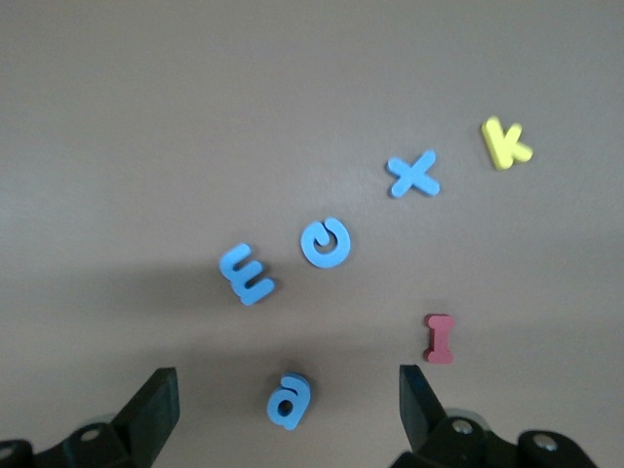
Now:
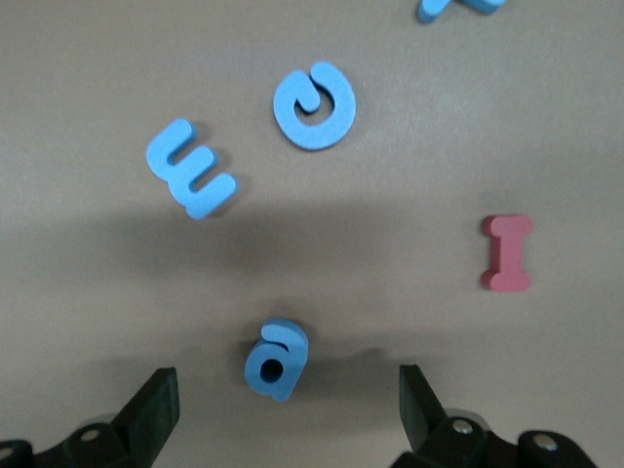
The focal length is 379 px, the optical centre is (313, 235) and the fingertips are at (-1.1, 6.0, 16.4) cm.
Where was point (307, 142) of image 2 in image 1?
[319, 263]
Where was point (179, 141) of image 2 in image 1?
[241, 257]
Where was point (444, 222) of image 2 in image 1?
[401, 316]
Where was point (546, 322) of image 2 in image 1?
[464, 384]
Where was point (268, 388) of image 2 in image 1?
[282, 420]
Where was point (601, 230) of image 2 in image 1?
[497, 328]
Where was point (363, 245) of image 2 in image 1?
[350, 327]
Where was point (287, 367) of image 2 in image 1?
[295, 406]
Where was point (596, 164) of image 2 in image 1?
[494, 286]
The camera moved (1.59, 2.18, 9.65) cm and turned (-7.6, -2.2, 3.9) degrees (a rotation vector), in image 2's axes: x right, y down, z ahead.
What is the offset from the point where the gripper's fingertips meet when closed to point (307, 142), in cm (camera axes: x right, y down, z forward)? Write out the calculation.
Same point in image 1: (319, 263)
Lens distortion: small
Corrected for the turn = (319, 263) rotated by (7.6, 2.2, -3.9) degrees = (334, 212)
Disparity in y = 212 − 142 = 70 px
Pixels from centre = 212 − 235 = -23 px
Depth = (focal length × move down − pixels from centre × move ahead) ÷ disparity = (379 × 2.18 − (-23) × 9.65) ÷ 70 = (826.22 − (-221.95)) ÷ 70 = 1048.17 ÷ 70 = 15.0 cm
Right of the camera = (x − centre x) × depth ÷ focal length = (307 − 313) × 15.0 ÷ 379 = -0.2 cm
Down from the camera = (y − centre y) × depth ÷ focal length = (142 − 235) × 15.0 ÷ 379 = -3.7 cm
Offset = (right, down, depth) − fingertips = (-0.2, -3.7, 15.0) − (-1.1, 6.0, 16.4) = (0.9, -9.7, -1.4) cm
Between the fingers? no
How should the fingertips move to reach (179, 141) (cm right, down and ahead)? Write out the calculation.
Same point in image 1: (241, 257)
Lens distortion: small
Corrected for the turn = (241, 257) rotated by (7.6, 2.2, -3.9) degrees = (256, 211)
Disparity in x = 256 − 179 = 77 px
Pixels from centre = 256 − 313 = -57 px
Depth = (focal length × move right − pixels from centre × move ahead) ÷ disparity = (379 × 1.59 − (-57) × 9.65) ÷ 77 = (602.61 − (-550.05)) ÷ 77 = 1152.66 ÷ 77 = 15.0 cm
Right of the camera = (x − centre x) × depth ÷ focal length = (179 − 313) × 15.0 ÷ 379 = -5.3 cm
Down from the camera = (y − centre y) × depth ÷ focal length = (141 − 235) × 15.0 ÷ 379 = -3.7 cm
Offset = (right, down, depth) − fingertips = (-5.3, -3.7, 15.0) − (-1.1, 6.0, 16.4) = (-4.2, -9.7, -1.4) cm
Between the fingers? no
